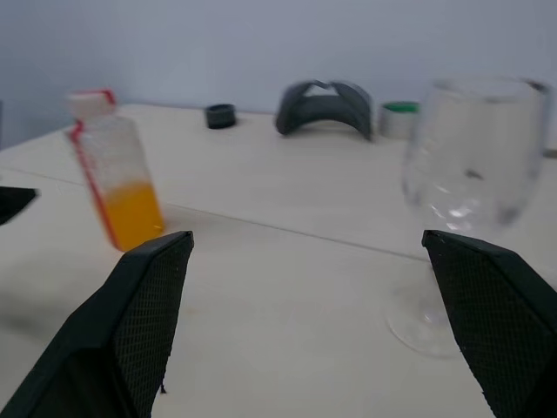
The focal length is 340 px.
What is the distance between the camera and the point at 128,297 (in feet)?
0.206

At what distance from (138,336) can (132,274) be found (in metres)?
0.012

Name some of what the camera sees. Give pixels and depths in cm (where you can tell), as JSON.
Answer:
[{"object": "bottle", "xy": [117, 174], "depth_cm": 32.6}, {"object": "glass", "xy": [474, 166]}]

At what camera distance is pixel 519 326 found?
6.4 cm

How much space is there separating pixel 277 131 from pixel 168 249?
56.4 centimetres

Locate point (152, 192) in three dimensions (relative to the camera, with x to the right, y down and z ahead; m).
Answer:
(-0.128, -0.017, 0.362)

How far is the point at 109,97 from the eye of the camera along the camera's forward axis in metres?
0.304

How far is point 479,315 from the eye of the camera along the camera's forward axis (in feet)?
0.251

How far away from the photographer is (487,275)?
0.074 m

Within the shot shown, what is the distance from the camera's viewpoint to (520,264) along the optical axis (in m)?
0.072

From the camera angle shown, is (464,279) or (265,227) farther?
(265,227)

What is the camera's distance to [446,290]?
9.2 centimetres

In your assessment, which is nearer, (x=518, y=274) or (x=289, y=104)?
(x=518, y=274)

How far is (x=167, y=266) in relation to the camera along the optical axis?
80 mm

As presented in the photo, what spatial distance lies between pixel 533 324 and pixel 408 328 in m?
0.212

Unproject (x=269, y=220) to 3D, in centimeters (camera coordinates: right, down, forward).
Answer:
(-0.5, 1.4, 39.4)

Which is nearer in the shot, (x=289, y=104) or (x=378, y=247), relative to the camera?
(x=378, y=247)
